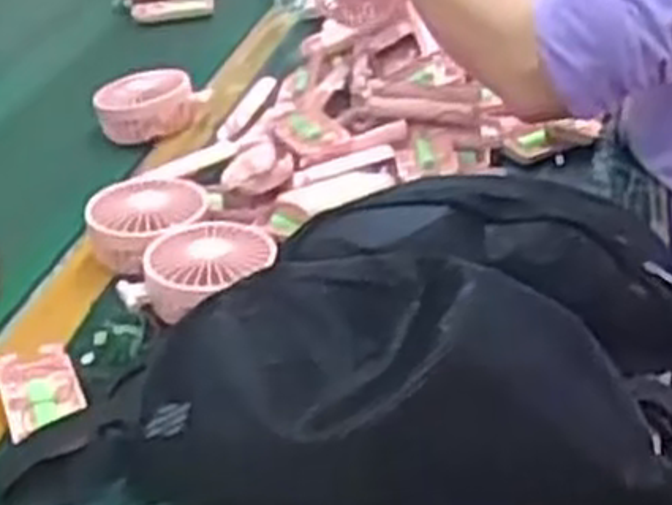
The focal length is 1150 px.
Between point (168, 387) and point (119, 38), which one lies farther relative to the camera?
point (119, 38)

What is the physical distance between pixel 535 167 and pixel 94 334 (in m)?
0.40

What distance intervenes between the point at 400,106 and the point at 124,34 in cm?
45.7

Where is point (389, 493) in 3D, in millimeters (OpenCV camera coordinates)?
(28, 124, 595)

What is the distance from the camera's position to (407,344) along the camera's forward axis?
595 millimetres

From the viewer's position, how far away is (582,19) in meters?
0.74

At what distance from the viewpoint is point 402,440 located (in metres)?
0.58

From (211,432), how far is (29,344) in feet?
0.59

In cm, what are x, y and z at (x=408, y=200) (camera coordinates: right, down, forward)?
(4.5, -3.2, 71.0)

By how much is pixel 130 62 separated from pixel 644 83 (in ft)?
2.17

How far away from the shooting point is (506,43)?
2.671 ft

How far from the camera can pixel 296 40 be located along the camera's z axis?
1.17 metres

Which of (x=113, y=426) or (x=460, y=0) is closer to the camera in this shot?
(x=113, y=426)

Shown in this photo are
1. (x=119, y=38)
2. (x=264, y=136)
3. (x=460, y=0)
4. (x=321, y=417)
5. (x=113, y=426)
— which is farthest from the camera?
(x=119, y=38)

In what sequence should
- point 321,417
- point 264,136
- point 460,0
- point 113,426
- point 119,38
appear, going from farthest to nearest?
point 119,38 → point 264,136 → point 460,0 → point 113,426 → point 321,417

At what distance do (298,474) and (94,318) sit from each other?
0.710ft

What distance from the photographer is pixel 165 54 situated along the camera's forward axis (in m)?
1.28

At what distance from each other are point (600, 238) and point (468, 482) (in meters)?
0.20

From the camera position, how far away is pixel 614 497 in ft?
1.94

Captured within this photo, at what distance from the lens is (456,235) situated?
2.327 ft

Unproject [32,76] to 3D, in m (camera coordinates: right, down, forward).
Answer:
(-0.323, -0.187, 1.221)

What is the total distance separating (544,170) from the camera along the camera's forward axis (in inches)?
36.86

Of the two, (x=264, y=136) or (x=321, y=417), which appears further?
(x=264, y=136)
